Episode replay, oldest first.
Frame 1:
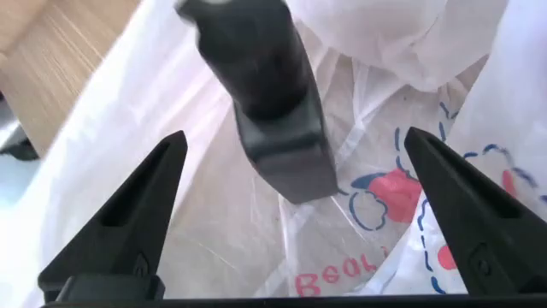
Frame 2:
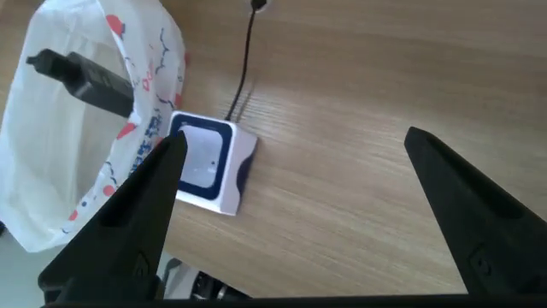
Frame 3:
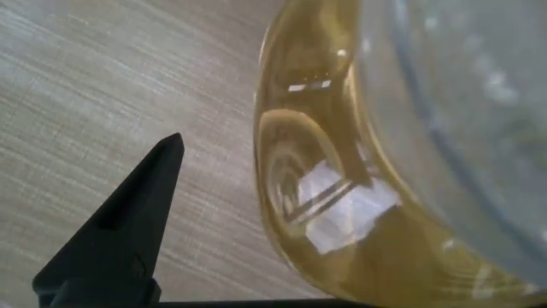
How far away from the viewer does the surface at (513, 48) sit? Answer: The estimated depth of the surface at (513, 48) from the camera is 7.3 inches.
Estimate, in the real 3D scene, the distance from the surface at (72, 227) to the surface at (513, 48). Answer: The surface at (513, 48) lies at a distance from the surface at (72, 227) of about 11.8 inches.
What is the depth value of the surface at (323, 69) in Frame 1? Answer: The surface at (323, 69) in Frame 1 lies at roughly 7.5 inches from the camera.
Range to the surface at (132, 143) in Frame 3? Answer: Along the camera's viewing axis, the surface at (132, 143) in Frame 3 is 6.5 inches out.
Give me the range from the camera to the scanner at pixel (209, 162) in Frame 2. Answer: From the lens, the scanner at pixel (209, 162) in Frame 2 is about 12.4 inches away.
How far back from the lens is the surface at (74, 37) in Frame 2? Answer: The z-distance from the camera to the surface at (74, 37) in Frame 2 is 16.0 inches.
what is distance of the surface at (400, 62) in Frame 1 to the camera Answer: The depth of the surface at (400, 62) in Frame 1 is 6.1 inches.
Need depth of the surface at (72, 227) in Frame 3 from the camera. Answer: Measured from the camera, the surface at (72, 227) in Frame 3 is 6.3 inches away.
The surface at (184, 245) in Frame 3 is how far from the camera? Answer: Looking through the camera, the surface at (184, 245) in Frame 3 is about 6.4 inches away.
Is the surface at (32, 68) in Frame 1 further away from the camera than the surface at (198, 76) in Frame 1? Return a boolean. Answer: True
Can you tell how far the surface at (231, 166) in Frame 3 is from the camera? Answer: From the look of it, the surface at (231, 166) in Frame 3 is 6.6 inches from the camera.
